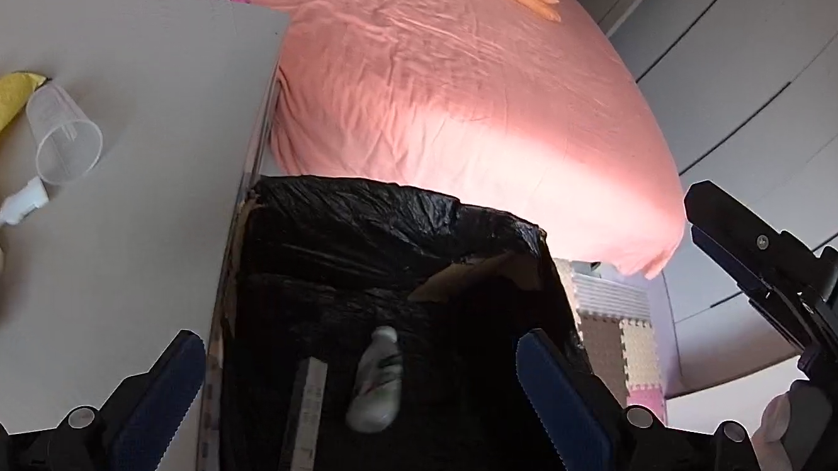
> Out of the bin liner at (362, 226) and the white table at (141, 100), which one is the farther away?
The bin liner.
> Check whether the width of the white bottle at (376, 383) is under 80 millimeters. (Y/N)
Y.
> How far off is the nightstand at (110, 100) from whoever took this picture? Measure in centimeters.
20.9 centimeters.
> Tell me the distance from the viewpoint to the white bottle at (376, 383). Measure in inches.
16.9 inches.
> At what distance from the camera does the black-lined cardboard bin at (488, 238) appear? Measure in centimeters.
40.3 centimeters.
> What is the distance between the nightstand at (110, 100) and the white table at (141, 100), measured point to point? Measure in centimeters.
2.4 centimeters.
